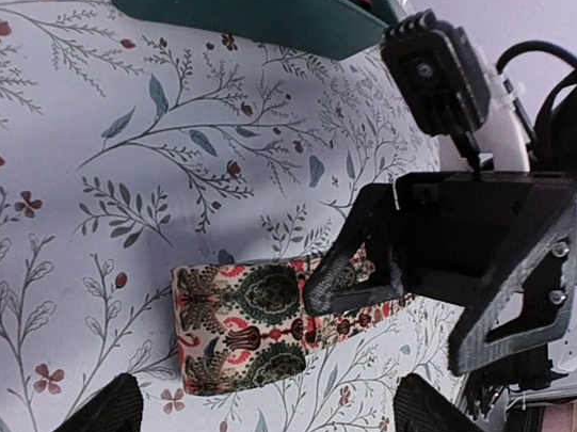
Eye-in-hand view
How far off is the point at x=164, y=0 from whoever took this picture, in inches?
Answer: 7.2 inches
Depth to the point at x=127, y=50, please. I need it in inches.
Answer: 7.4 inches
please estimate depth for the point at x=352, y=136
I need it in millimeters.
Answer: 367 millimeters
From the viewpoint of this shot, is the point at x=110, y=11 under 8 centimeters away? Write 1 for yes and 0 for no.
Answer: 0
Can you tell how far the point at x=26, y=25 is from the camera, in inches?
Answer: 5.5 inches
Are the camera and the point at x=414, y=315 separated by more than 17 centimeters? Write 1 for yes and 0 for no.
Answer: 1
